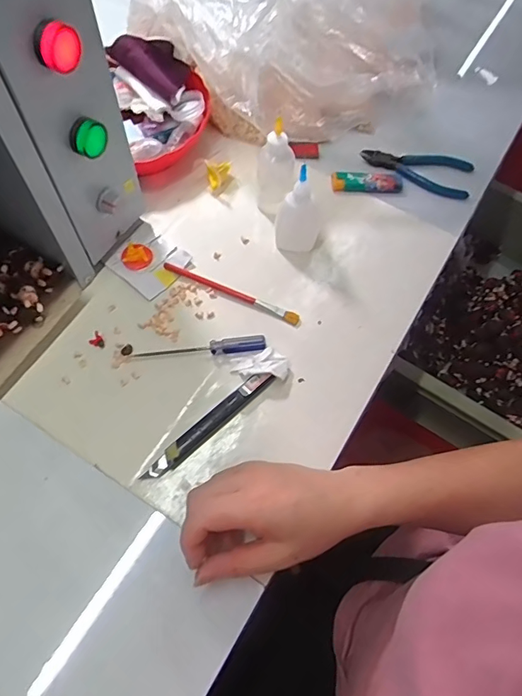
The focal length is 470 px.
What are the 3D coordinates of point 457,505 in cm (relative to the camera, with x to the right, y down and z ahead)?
(15.5, 12.4, 37.1)

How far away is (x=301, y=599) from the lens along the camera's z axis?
1.610ft

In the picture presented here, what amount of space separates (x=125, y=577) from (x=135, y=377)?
16.4 centimetres

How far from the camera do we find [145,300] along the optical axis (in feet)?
1.512

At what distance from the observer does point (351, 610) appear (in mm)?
467

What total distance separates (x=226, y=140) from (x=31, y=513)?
449 mm

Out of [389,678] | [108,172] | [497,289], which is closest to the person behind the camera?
[389,678]

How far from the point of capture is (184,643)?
0.339 metres

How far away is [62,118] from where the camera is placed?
35.2 cm

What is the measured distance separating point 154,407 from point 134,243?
0.581 ft

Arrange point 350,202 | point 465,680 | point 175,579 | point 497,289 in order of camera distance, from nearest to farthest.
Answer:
point 465,680 < point 175,579 < point 350,202 < point 497,289

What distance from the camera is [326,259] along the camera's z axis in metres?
0.495

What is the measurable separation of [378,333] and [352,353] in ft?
0.122

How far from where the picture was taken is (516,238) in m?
0.805

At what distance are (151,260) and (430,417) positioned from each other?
463 millimetres

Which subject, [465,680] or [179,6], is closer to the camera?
[465,680]

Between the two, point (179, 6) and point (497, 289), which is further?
point (497, 289)

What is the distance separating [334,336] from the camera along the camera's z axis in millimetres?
455

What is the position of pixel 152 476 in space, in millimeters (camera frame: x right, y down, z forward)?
(-90, 106, 390)

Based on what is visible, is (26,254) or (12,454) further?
(26,254)

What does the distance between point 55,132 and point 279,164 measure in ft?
0.684

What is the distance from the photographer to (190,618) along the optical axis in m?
0.347

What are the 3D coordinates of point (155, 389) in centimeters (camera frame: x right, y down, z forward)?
(-9.5, 3.8, 42.2)
